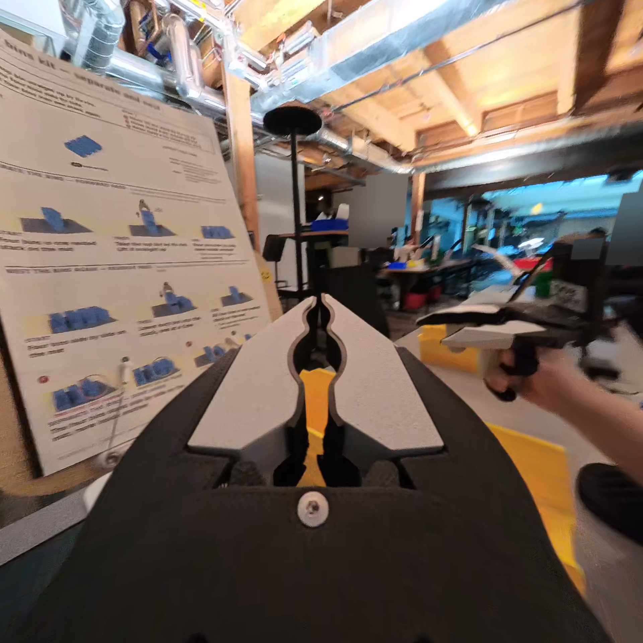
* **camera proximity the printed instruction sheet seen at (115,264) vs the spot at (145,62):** the printed instruction sheet seen at (115,264)
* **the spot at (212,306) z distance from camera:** 14.7in
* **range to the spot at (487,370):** 11.2in
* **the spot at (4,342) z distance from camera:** 9.2in
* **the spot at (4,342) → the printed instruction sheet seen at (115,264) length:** 4.5in
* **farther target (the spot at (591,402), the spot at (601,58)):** the spot at (601,58)
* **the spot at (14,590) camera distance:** 10.7in
